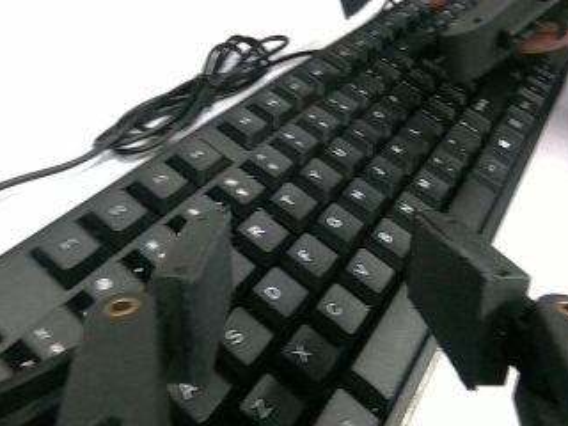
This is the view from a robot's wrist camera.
Measured from the camera, the spot at x=481, y=252 is 7.5 centimetres away.
The spot at x=96, y=27 lies at roughly 22.8 centimetres from the camera.
Seen from the camera, the spot at x=91, y=105 lies at a depth of 18.8 centimetres.
Comparing the spot at x=187, y=304 and the spot at x=552, y=31, the more distant object is the spot at x=552, y=31.
The estimated depth of the spot at x=93, y=197 from the camera is 13.5 centimetres.
Measured from the camera, the spot at x=453, y=112 is 20.5 centimetres away.
